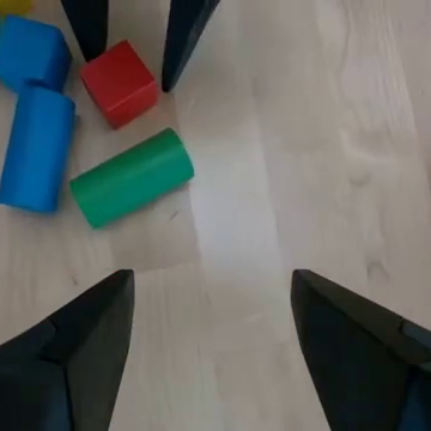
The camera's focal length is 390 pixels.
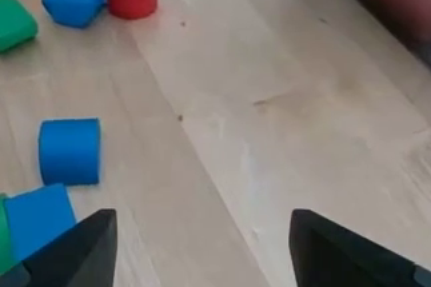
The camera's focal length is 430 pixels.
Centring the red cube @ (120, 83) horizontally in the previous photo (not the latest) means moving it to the right.
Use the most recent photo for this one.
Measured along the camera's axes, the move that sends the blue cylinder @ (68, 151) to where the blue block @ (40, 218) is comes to 8 mm left, 31 mm down and 24 mm back.
